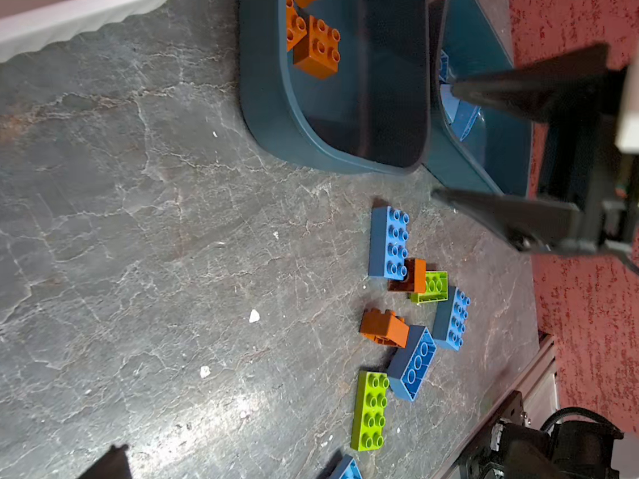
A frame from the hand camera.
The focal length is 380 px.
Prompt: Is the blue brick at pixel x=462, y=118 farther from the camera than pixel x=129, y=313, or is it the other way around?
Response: The blue brick at pixel x=462, y=118 is further away.

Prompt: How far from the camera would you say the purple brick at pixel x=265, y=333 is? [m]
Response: I can't tell, because I don't see any purple brick.

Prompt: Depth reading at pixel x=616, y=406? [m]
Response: It's 0.703 metres away.

